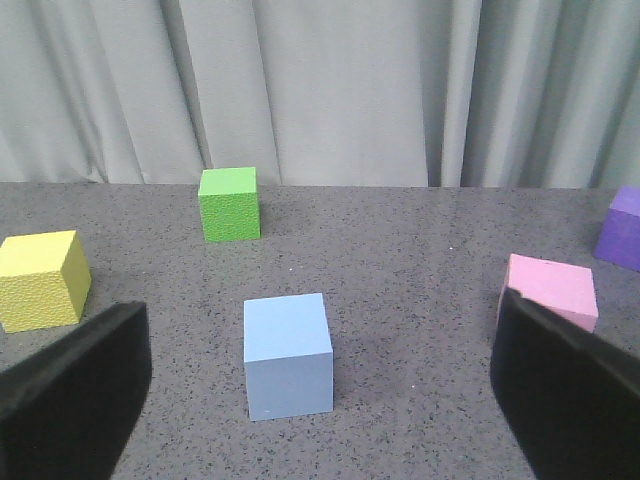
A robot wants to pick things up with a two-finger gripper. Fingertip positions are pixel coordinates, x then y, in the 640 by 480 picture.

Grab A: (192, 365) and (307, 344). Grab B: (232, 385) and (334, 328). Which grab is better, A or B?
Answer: B

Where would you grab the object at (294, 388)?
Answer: [[232, 361], [341, 349]]

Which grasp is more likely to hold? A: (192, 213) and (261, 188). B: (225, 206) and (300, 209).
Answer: A

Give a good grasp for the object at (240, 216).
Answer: [[194, 207], [268, 202]]

